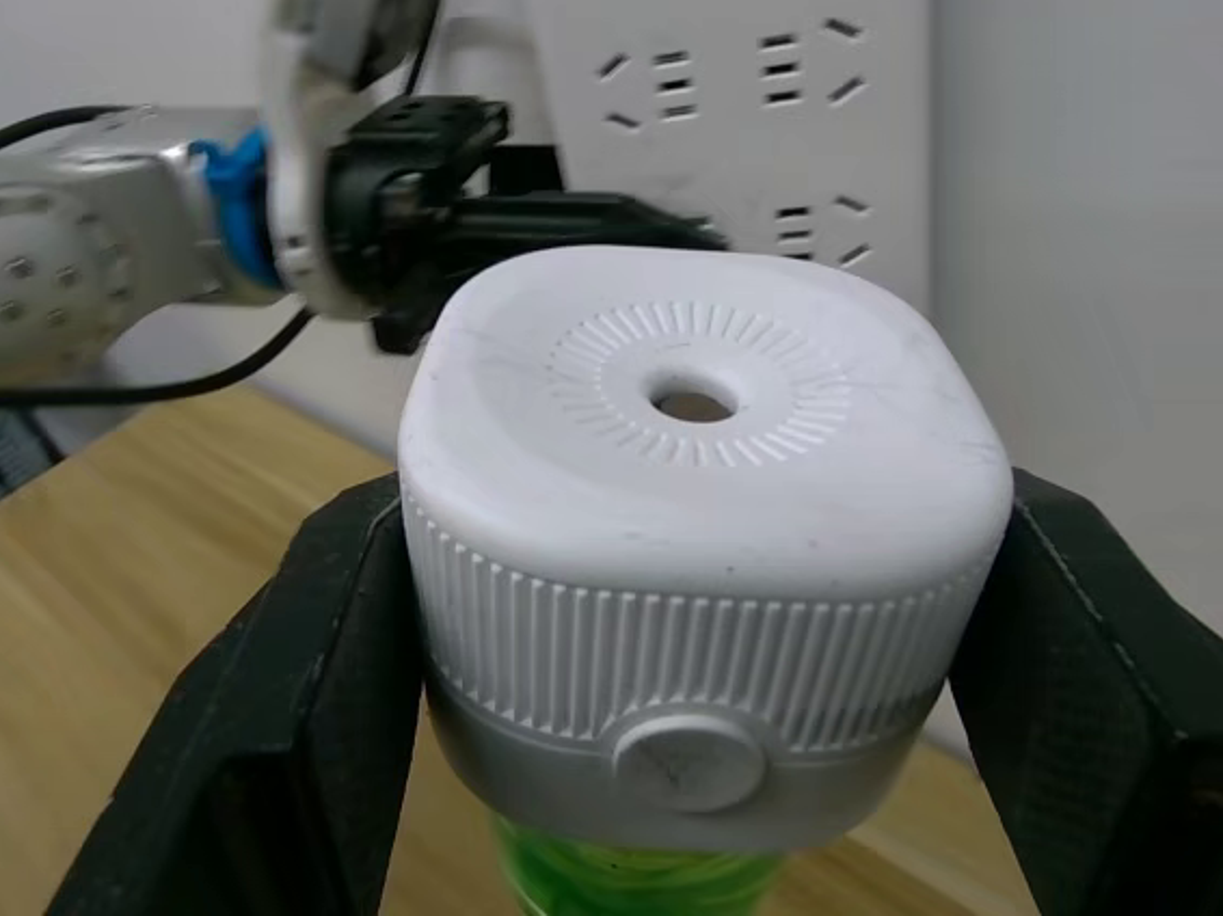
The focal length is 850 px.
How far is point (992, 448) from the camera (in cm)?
7.5
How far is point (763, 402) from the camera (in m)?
0.083
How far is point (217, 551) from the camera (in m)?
0.517
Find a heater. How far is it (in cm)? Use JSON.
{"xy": [696, 463], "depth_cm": 7.2}
